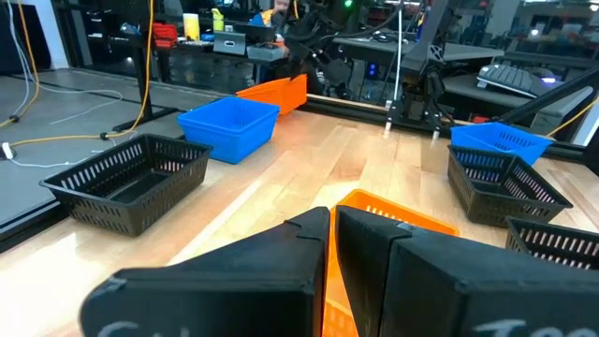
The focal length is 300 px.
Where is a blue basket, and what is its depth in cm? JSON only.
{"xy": [234, 117], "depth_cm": 63.6}
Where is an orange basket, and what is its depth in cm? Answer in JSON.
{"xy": [362, 200], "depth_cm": 33.8}
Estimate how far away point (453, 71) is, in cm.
108.0
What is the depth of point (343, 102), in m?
0.823
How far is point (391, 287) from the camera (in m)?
0.061
